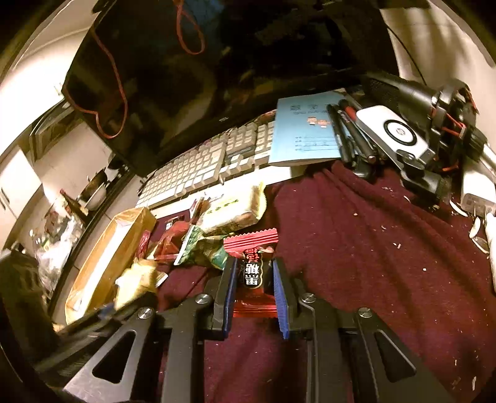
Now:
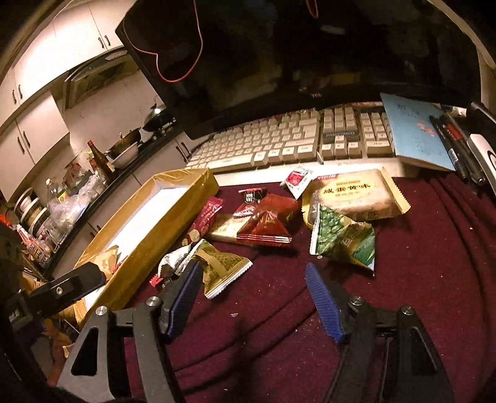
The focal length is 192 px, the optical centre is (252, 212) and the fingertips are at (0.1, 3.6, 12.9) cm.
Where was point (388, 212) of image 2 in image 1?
[250, 220]
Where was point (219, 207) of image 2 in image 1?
[148, 238]
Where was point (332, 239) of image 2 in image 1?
[189, 253]
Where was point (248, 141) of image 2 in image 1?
[175, 175]
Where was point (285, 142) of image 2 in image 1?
[198, 171]
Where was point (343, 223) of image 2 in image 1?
[197, 240]
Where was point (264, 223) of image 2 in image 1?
[165, 246]
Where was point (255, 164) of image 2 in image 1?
[178, 195]
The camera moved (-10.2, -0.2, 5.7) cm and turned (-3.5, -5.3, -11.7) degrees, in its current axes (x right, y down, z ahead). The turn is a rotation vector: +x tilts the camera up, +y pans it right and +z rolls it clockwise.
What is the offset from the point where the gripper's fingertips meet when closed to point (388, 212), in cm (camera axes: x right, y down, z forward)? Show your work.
In image 1: (250, 220)
Lens distortion: too large to triangulate
Depth by eye ≈ 13.5 cm
Right of the camera ≈ 11.7 cm
Down from the camera ≈ -0.1 cm
From the fingertips = (right, down, depth) − fingertips = (11.7, -0.1, 13.5) − (0.1, 3.6, 12.9) = (11.6, -3.7, 0.6) cm
Between the fingers? no
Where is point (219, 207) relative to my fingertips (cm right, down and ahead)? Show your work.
In image 1: (148, 238)
Lens distortion: too large to triangulate
Depth by eye ≈ 22.5 cm
Right of the camera = (x − centre x) × depth ÷ focal length = (219 − 252) × 22.5 ÷ 192 = -3.9 cm
Down from the camera = (y − centre y) × depth ÷ focal length = (207 − 212) × 22.5 ÷ 192 = -0.6 cm
From the fingertips = (right, down, depth) − fingertips = (-3.9, -0.6, 22.5) − (0.1, 3.6, 12.9) = (-4.0, -4.2, 9.6) cm
Between the fingers? no
